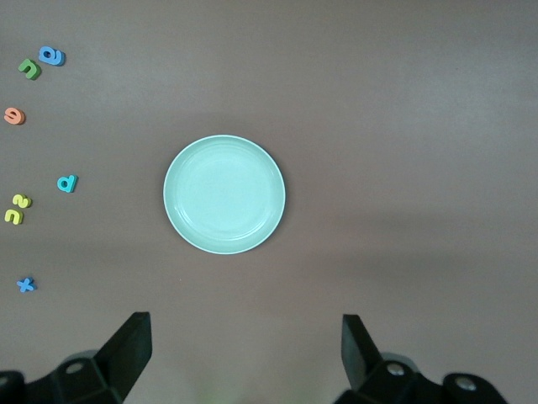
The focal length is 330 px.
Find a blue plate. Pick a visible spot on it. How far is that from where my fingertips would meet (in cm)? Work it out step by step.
Where the fingertips would meet: pixel (249, 321), depth ≈ 16.4 cm
Blue plate: pixel (224, 191), depth ≈ 55.2 cm
Forward = object depth - fingertip depth = 55.2 - 16.4 = 38.8 cm
Right of the fingertips ≈ -6.7 cm
Down from the fingertips ≈ -8.0 cm
Total distance = √(forward² + right² + down²) = √(38.8² + (-6.7)² + (-8.0)²) = 40.2 cm
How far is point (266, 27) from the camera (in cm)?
50.5
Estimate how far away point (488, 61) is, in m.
0.517
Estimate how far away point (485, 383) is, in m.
0.096
